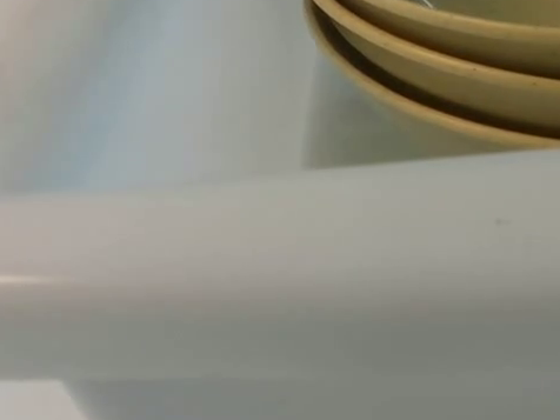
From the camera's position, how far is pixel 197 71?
0.273 meters

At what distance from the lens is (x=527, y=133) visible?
248mm

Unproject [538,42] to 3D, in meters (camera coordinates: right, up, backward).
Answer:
(0.057, 0.037, -0.232)

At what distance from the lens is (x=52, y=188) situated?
0.616 feet

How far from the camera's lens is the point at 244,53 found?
0.314m

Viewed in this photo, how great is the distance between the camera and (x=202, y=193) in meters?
0.148

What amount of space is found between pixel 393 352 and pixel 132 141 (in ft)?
0.353

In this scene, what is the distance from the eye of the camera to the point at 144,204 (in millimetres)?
149

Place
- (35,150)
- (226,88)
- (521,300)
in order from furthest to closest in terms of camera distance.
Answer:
1. (226,88)
2. (35,150)
3. (521,300)

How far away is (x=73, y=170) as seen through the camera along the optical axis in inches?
7.73

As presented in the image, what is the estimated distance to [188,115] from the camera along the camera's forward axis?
26.1 cm

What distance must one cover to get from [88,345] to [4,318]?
0.037 ft

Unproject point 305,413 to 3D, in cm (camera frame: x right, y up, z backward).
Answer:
(0.4, -3.5, -18.4)

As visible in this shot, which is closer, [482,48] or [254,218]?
[254,218]

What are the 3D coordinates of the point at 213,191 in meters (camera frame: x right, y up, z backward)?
(-0.009, 0.003, -0.148)

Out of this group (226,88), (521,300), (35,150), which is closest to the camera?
(521,300)

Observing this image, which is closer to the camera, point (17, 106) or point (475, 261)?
point (475, 261)

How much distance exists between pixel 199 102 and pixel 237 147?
0.085 ft

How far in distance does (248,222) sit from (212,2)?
165mm

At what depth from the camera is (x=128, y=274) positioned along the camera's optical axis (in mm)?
140

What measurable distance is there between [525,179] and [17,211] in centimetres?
7.0
